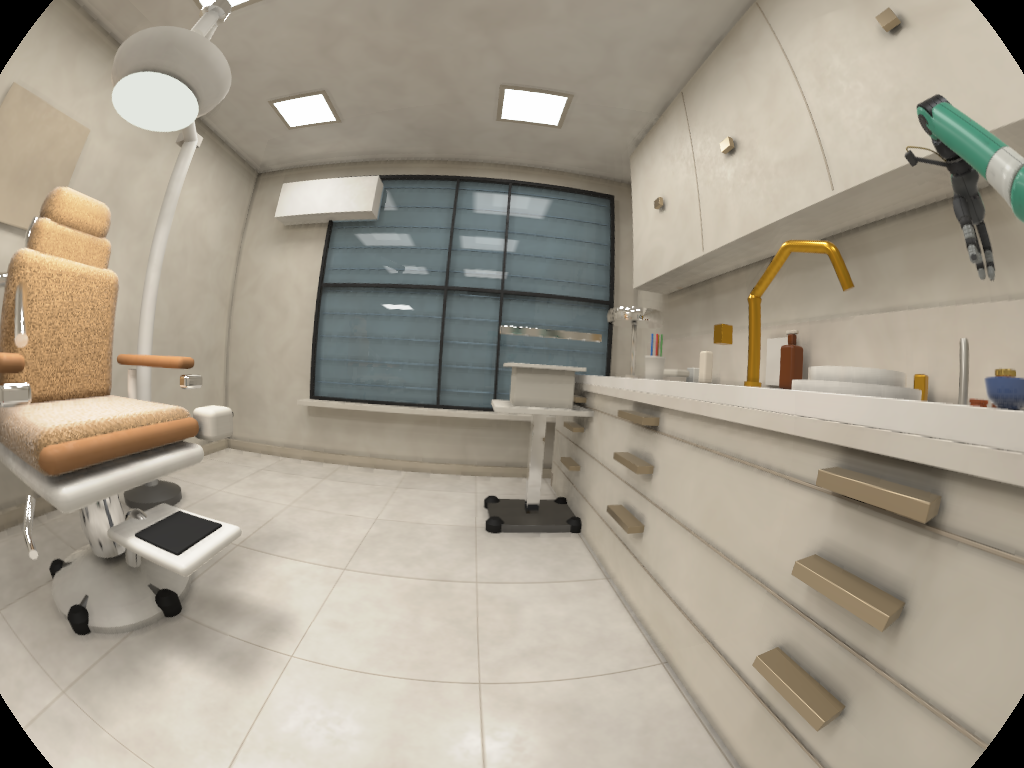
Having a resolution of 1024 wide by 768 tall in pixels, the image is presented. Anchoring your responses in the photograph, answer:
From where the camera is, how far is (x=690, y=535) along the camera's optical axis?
0.938 m

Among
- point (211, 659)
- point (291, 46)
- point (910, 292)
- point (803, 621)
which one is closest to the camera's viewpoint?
point (803, 621)

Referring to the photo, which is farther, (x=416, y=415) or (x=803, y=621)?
(x=416, y=415)

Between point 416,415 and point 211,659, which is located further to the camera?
point 416,415

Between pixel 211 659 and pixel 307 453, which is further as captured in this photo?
pixel 307 453

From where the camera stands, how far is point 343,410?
116.55 inches

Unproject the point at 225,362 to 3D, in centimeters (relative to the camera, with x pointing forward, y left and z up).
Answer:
(279.4, 284.7, 21.4)

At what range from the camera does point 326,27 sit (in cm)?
116.1

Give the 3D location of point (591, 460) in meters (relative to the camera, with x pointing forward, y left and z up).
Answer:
(1.945, -0.442, -0.426)

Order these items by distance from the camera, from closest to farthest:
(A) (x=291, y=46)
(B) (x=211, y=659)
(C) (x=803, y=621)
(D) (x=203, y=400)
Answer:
(C) (x=803, y=621)
(B) (x=211, y=659)
(A) (x=291, y=46)
(D) (x=203, y=400)

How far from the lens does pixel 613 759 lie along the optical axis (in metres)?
0.515

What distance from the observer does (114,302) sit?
0.877m

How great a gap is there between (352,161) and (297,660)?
380.4 centimetres

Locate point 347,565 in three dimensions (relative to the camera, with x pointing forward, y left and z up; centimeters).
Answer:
(138.6, 75.1, -82.8)

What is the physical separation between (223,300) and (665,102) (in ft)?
13.539

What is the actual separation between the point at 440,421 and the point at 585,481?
1.490 m

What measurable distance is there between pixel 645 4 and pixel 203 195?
3.528 metres

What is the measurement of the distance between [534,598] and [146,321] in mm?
2582

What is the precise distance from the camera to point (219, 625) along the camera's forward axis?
750 mm

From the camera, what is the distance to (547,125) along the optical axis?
91.90 inches

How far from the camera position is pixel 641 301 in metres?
3.098

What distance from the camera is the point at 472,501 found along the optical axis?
2424mm

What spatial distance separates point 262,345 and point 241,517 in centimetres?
189.2
